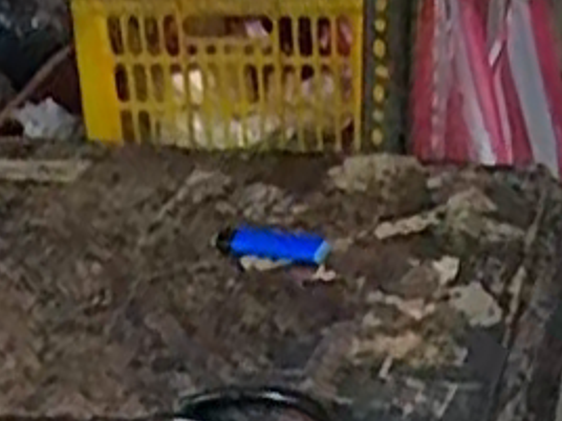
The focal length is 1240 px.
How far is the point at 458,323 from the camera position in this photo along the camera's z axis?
774 mm

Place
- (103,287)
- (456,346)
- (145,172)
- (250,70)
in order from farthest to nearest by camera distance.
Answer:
(250,70)
(145,172)
(103,287)
(456,346)

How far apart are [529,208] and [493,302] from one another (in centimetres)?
10.9

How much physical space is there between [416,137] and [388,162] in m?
0.082

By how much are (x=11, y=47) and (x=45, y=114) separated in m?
0.110

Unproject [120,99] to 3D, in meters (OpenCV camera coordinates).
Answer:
(-0.145, -0.101, 1.136)

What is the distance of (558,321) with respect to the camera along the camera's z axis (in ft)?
2.763

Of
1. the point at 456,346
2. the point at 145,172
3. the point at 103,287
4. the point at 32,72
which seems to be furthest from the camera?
the point at 32,72

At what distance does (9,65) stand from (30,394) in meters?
0.636

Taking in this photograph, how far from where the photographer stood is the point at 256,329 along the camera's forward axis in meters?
0.786

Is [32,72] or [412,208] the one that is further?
[32,72]

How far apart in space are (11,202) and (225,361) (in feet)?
0.939

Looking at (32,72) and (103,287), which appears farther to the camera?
(32,72)

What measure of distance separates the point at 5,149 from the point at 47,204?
113 millimetres

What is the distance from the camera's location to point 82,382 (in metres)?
0.763

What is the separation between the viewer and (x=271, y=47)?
1100 mm

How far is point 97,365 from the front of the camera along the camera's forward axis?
77.6 centimetres

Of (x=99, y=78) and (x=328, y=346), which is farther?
(x=99, y=78)

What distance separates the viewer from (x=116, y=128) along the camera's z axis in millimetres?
1153

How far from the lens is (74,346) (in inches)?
31.39

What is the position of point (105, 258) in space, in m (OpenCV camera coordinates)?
(-0.123, 0.034, 0.883)

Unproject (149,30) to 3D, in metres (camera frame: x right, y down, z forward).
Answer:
(-0.115, -0.158, 1.098)

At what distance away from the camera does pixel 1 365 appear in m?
0.788
